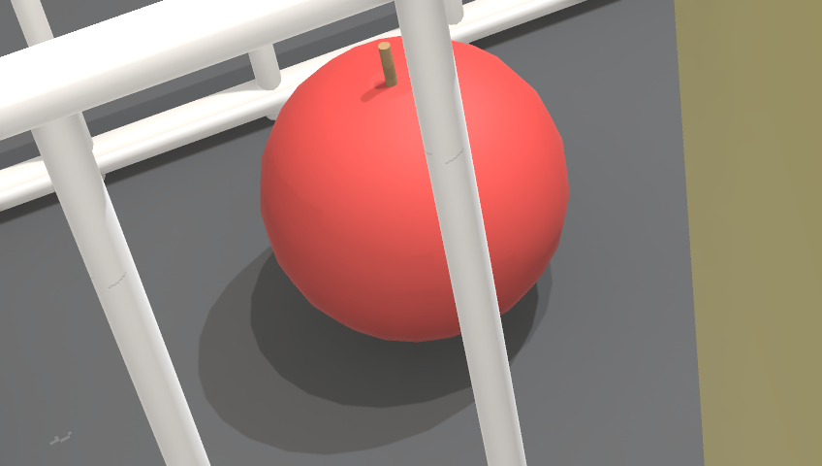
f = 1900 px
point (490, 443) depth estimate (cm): 31.3
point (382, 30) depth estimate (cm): 50.2
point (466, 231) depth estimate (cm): 27.6
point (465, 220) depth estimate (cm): 27.4
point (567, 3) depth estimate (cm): 49.0
